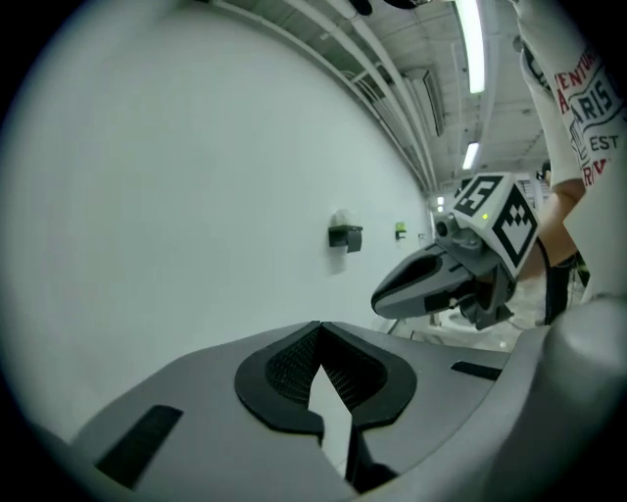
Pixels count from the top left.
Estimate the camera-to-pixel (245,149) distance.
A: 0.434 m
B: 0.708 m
A
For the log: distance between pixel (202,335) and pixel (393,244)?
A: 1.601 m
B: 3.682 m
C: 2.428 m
A
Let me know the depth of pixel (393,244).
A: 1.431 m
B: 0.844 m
A
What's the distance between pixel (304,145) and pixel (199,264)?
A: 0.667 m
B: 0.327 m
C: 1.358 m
A
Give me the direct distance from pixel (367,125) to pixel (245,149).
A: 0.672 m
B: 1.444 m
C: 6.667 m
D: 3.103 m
B
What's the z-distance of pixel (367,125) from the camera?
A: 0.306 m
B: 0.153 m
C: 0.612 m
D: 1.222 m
D
